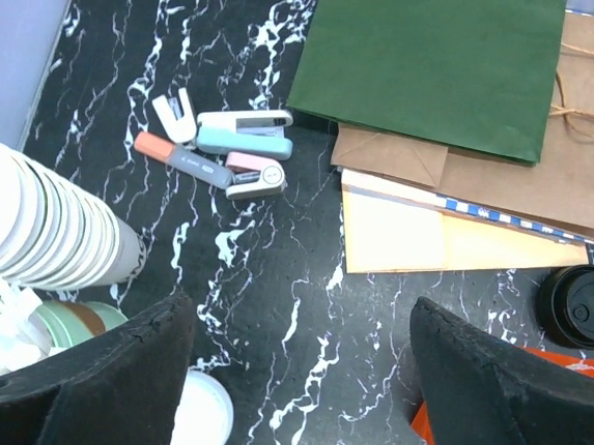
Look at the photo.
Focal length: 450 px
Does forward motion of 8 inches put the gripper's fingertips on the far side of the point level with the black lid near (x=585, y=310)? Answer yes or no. yes
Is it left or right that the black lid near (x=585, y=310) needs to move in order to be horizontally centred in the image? left
